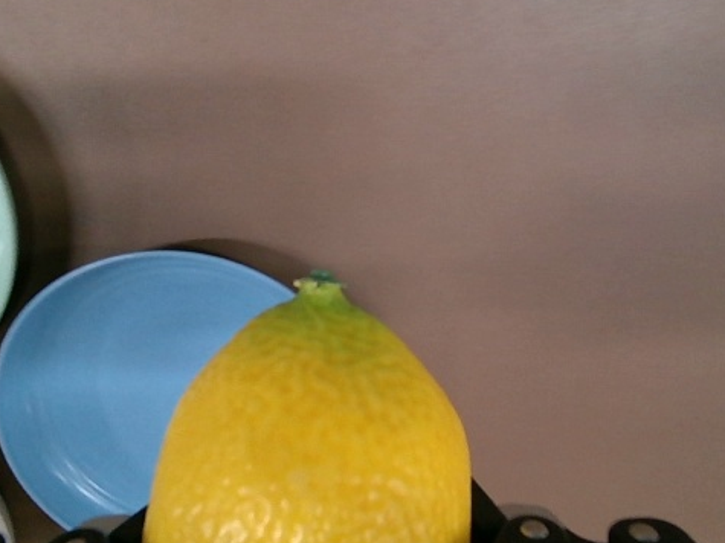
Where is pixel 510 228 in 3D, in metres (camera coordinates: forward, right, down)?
(0.307, 0.077, -0.023)

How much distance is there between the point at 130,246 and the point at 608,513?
0.33m

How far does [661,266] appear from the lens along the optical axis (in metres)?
0.32

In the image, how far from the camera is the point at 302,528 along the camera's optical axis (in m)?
0.09

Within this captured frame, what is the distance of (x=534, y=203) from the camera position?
0.992 feet

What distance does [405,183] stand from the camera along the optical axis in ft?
0.98

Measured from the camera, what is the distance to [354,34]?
0.27 m

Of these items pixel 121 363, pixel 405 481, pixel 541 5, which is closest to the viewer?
pixel 405 481

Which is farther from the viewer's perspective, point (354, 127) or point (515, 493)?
point (515, 493)

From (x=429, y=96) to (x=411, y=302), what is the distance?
109 mm

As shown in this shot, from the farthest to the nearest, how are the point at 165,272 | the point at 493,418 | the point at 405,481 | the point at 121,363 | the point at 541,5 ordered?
the point at 493,418 > the point at 121,363 > the point at 165,272 > the point at 541,5 > the point at 405,481

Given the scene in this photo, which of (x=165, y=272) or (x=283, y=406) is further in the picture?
(x=165, y=272)

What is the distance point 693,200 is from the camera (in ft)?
0.99

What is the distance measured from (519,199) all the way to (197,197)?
16.5 cm

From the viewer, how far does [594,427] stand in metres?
0.35

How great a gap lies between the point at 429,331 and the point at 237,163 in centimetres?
13.6

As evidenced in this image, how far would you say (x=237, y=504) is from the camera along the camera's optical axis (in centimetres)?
8.7

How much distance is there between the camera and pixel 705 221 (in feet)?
1.00

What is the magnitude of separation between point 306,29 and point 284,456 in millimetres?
232

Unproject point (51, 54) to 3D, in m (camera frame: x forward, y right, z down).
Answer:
(0.276, -0.148, -0.103)

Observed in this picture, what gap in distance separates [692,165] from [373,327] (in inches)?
10.10

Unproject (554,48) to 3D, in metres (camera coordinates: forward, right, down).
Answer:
(0.276, 0.092, -0.107)

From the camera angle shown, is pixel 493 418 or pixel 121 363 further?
pixel 493 418
